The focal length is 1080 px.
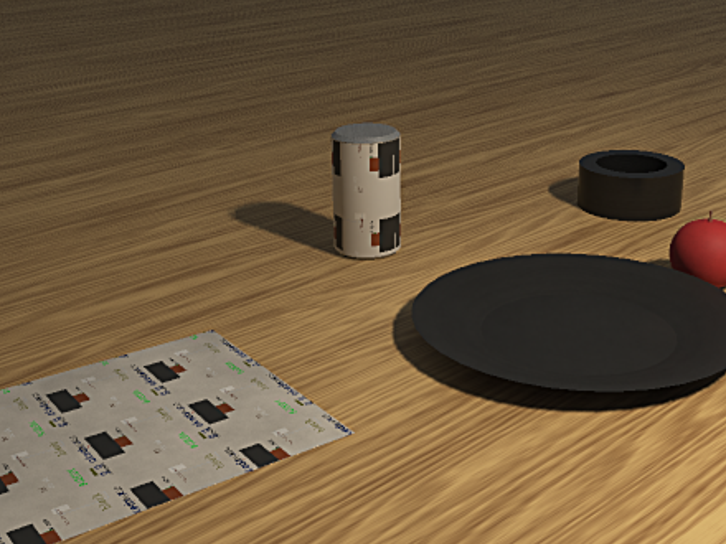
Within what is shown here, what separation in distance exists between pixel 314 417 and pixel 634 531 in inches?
9.33

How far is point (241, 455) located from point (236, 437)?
0.024 meters

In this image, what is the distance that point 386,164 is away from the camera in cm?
101.1

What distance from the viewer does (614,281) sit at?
95.4 centimetres

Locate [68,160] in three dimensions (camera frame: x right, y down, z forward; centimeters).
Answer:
(-38.3, -14.5, 140.2)

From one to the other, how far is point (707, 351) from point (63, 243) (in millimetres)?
644

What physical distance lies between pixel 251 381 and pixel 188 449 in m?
0.101

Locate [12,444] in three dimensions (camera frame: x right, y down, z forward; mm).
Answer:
(-237, 116, 735)

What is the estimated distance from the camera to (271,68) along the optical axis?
1964mm

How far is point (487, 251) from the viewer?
106.0 cm

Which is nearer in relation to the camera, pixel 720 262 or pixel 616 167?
pixel 720 262

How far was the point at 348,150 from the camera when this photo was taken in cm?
100.3

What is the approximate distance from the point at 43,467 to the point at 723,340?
1.657 feet

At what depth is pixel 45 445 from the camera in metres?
0.732

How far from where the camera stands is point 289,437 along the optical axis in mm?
735

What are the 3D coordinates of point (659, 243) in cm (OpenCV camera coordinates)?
(29.5, -2.9, 107.2)

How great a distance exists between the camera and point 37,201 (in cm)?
123.9

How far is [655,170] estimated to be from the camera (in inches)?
46.89

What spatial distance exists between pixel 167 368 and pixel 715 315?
0.439m
